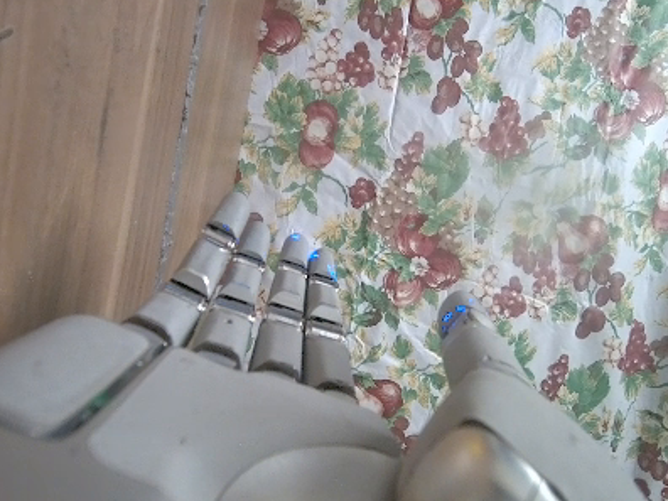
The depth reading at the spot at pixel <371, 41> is 0.60 m.
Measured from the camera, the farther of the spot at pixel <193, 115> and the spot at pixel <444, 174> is the spot at pixel <444, 174>.
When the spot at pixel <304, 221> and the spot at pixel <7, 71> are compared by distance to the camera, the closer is the spot at pixel <7, 71>.
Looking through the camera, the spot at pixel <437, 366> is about 0.61 m away.
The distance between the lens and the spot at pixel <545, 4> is 0.62 m.
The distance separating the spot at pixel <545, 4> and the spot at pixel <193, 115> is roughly 0.58 m.
